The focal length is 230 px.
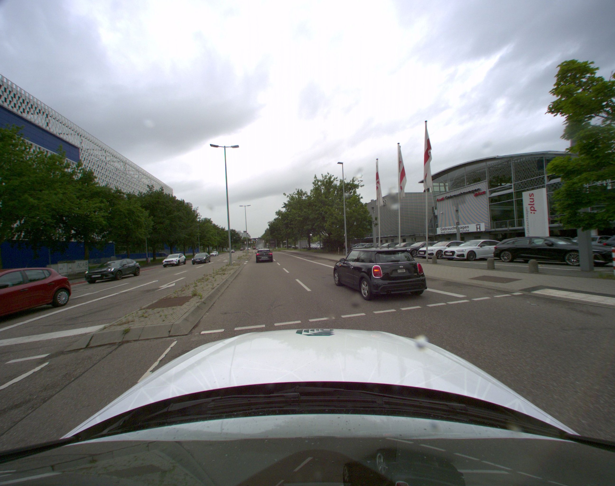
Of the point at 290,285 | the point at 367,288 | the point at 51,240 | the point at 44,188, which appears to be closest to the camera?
the point at 367,288

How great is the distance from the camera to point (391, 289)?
17.7 ft

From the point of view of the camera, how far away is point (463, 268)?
10.8 metres

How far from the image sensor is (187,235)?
59.9 m

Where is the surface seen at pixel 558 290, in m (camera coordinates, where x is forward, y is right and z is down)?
(6.07, 6.51, 1.27)

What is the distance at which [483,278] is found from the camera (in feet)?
27.4

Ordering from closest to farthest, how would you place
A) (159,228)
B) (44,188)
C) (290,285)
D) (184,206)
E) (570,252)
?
(290,285) < (570,252) < (44,188) < (159,228) < (184,206)

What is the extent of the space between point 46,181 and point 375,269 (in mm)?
28507

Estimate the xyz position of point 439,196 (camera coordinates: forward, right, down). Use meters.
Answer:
(37.55, 20.77, -7.21)

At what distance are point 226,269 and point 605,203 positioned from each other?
17.8m

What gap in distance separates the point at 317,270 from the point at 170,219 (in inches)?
1806

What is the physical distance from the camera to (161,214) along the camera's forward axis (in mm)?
49896

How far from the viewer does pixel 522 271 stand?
8.96 m

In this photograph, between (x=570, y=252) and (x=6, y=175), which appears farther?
(x=6, y=175)

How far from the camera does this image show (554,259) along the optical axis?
37.2ft

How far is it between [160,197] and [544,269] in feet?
201

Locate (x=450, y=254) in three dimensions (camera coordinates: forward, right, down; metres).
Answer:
(15.35, 9.23, 0.85)

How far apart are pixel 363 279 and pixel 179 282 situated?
431 inches

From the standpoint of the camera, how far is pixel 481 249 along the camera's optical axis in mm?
14858

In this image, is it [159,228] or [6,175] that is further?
[159,228]

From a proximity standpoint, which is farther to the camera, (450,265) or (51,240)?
(51,240)

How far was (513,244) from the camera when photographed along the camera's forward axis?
43.1 ft

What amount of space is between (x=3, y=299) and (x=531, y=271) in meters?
16.8
